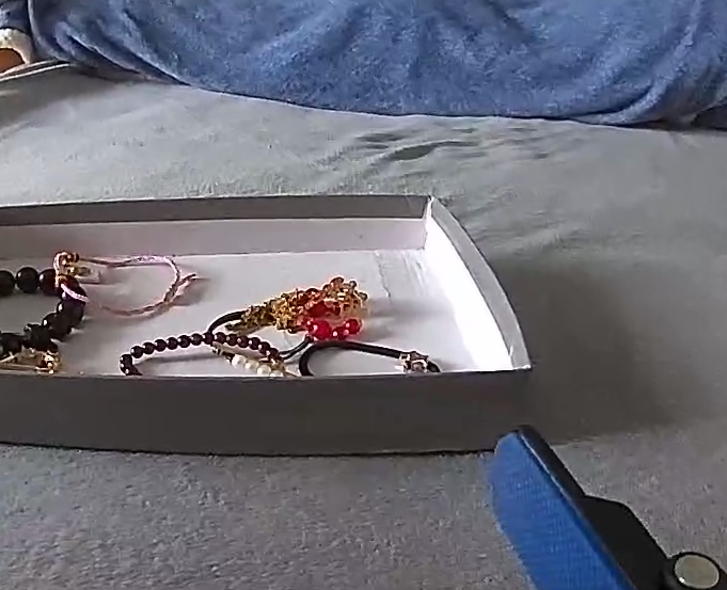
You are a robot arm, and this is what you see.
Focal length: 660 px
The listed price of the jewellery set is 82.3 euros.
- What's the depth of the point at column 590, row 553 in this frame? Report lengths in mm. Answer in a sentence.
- I'd estimate 83 mm.
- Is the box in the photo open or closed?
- It is open.
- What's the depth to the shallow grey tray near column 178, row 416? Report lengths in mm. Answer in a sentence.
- It's roughly 224 mm from the lens.
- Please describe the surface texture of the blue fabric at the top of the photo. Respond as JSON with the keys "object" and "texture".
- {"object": "blue fabric", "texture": "soft and plush"}
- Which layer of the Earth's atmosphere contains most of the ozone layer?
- Most of the ozone layer is found in the stratosphere.
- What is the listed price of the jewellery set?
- 82.3 euros
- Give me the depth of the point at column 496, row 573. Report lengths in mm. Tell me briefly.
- 194 mm.
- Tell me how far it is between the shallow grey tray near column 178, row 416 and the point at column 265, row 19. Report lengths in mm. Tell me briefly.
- Looks like 841 mm.
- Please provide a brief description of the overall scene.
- A shallow, pale box holding several pieces of beaded and corded jewellery rests on a grey fabric surface. Blue fabric lies behind it, and part of a blue and black gripper is visible in the lower right corner.
